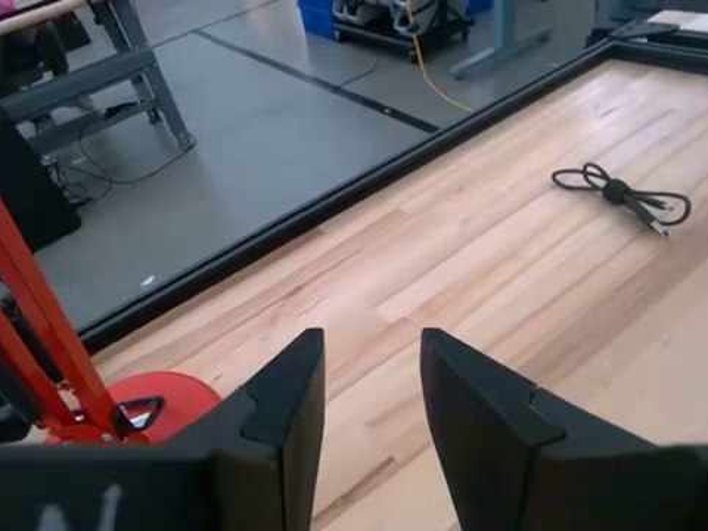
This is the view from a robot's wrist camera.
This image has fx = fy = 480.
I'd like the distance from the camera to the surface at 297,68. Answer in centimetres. approximately 341.8 cm
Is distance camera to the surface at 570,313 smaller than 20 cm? no
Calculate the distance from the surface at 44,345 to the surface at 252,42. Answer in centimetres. approximately 430.7 cm
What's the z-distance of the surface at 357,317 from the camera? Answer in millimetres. approximately 397 mm
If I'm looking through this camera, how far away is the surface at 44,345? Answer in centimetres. approximately 20.7 cm
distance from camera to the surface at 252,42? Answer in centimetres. approximately 399.6 cm
